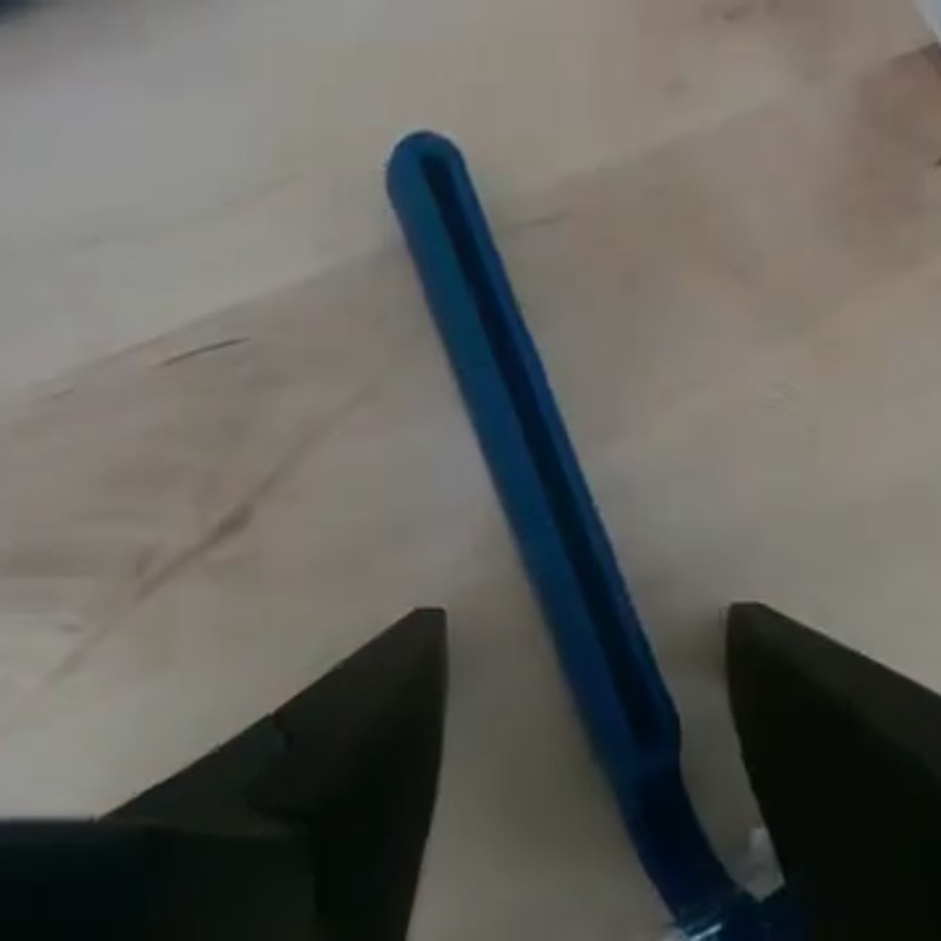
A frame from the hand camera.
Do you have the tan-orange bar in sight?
No
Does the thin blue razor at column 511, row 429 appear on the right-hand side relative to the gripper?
No
